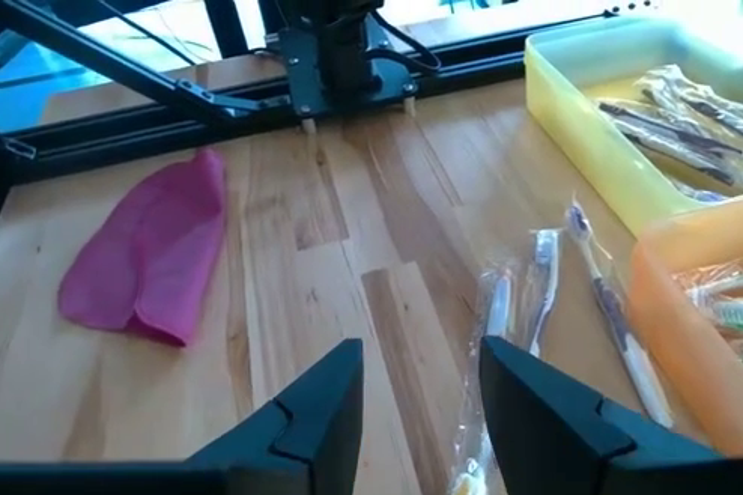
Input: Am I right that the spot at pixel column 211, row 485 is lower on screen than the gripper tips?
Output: Yes.
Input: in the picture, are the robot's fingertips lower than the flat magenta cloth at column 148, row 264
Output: Yes.
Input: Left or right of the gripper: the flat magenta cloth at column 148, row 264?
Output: Left.
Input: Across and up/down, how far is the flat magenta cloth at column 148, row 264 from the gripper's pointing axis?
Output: Left 19.9 cm; down 7.6 cm.
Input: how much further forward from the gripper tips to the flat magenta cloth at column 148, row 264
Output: 26.9 cm.
